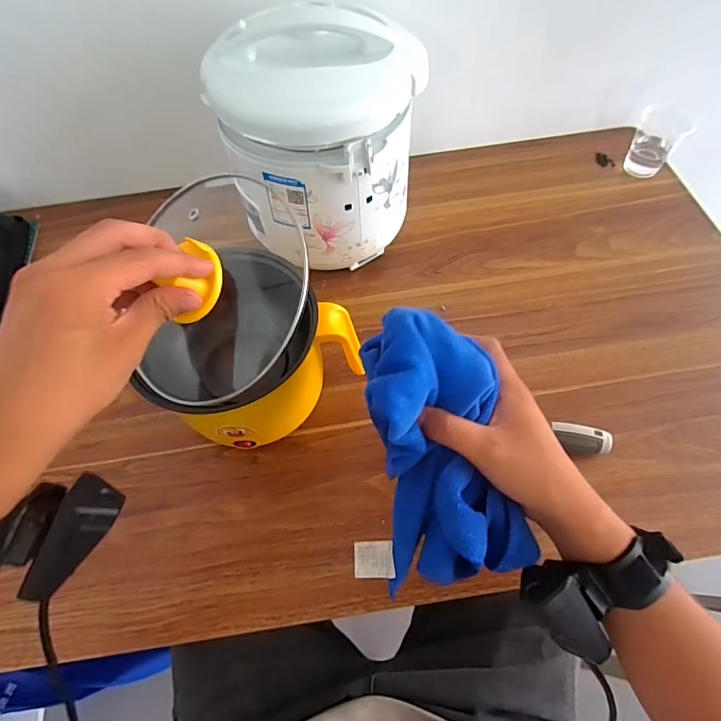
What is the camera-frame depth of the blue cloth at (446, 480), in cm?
29.3
